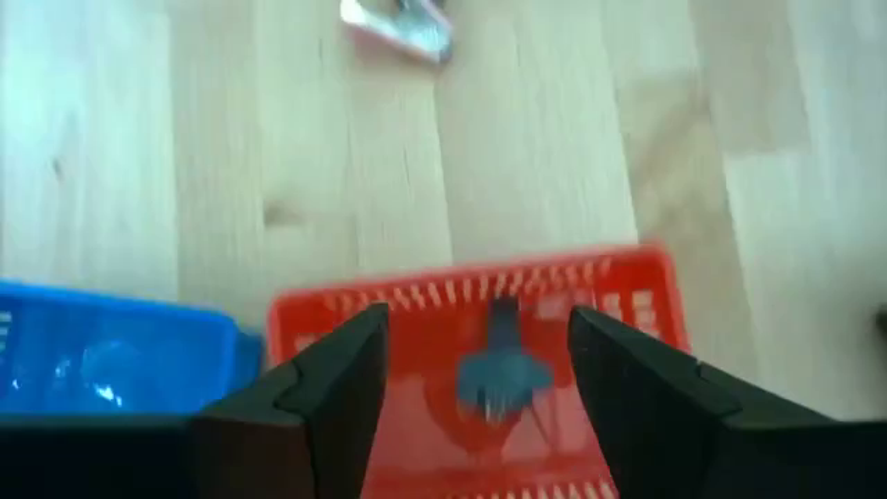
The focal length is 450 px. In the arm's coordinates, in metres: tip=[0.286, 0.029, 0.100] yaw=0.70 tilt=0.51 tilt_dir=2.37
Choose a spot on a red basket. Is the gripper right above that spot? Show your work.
Red basket: pixel (471, 326)
Spot straight below the gripper: (476, 319)
Error right in the image: about -0.003 m
Error up in the image: about -0.004 m
Image right, in the arm's axes = (cos(yaw), sin(yaw)) = (cos(0.70), sin(0.70)) = (0.765, 0.644)
Image up, in the arm's axes = (-sin(yaw), cos(yaw)) = (-0.644, 0.765)
Move = error right * image right + error up * image up = -0.003 * (0.765, 0.644) + (-0.004) * (-0.644, 0.765) = (0.000, -0.005) m
New position = tip + move = (0.286, 0.029) + (0.000, -0.005) = (0.286, 0.024) m
Distance to move = sqrt(0.000^2 + (-0.005)^2) = 0.005 m
Lined up (within 0.02 m)? 0.005 < 0.02, so yes
